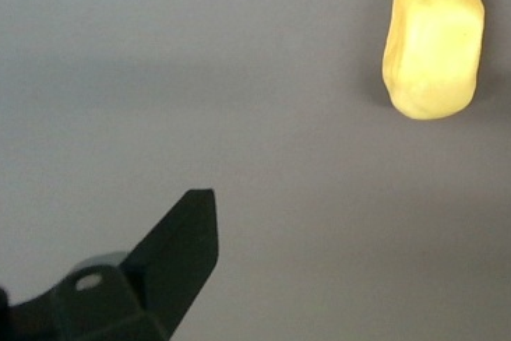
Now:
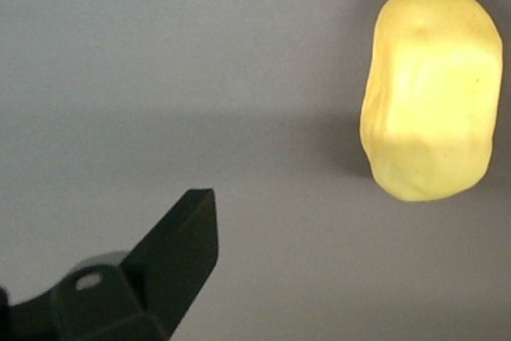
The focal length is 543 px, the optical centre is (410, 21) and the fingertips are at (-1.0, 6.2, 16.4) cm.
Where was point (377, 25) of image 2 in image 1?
out of view
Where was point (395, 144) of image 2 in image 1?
[407, 79]
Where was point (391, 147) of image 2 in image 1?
[404, 81]
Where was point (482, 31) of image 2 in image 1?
[469, 0]
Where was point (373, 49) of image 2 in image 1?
[392, 12]
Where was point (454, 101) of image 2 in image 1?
[449, 48]
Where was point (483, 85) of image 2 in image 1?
[469, 38]
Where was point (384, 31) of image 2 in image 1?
out of view
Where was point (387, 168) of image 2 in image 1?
[401, 95]
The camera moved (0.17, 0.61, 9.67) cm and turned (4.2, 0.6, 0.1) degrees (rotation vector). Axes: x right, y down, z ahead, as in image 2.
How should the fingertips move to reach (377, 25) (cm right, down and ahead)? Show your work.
Same point in image 1: out of view, so can't triangulate
Depth ≈ 22.8 cm
Right of the camera = (x - centre x) × depth / focal length = (377 - 410) × 22.8 / 543 = -1.4 cm
Down from the camera = (y - centre y) × depth / focal length = (25 - 21) × 22.8 / 543 = 0.2 cm
Offset = (right, down, depth) - fingertips = (-1.4, 0.2, 22.8) - (-1.0, 6.2, 16.4) = (-0.4, -6.0, 6.4) cm
Would closing now pinch that exact spot? no
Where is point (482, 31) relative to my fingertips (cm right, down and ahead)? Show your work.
Same point in image 1: (469, 0)
Lens distortion: small
With the camera's turn undone = (469, 0) rotated by (-4.2, -0.6, -0.1) degrees = (463, 40)
Shift in x = 463 - 482 = -19 px
Pixels from centre = 463 - 410 = 53 px
Depth = (focal length × move right - pixels from centre × move ahead) / shift = (543 × 0.17 - 53 × 9.67) / (-19) = (92.31 - 512.51) / (-19) = -420.2 / (-19) = 22.1 cm
Right of the camera = (x - centre x) × depth / focal length = (482 - 410) × 22.1 / 543 = 2.9 cm
Down from the camera = (y - centre y) × depth / focal length = (31 - 21) × 22.1 / 543 = 0.4 cm
Offset = (right, down, depth) - fingertips = (2.9, 0.4, 22.1) - (-1.0, 6.2, 16.4) = (3.9, -5.8, 5.7) cm
Would closing now pinch that exact spot? no
